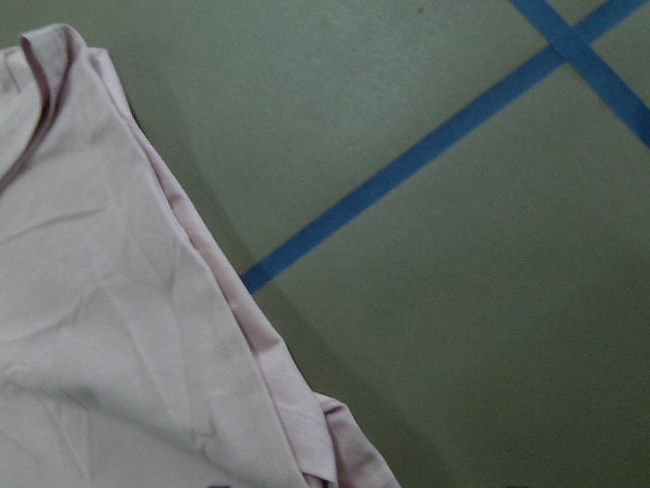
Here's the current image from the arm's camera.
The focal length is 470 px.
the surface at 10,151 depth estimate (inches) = 9.8
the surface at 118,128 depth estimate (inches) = 9.0
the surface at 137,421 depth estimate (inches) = 8.2
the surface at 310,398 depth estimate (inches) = 7.3
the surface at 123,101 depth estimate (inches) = 9.1
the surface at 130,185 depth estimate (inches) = 8.8
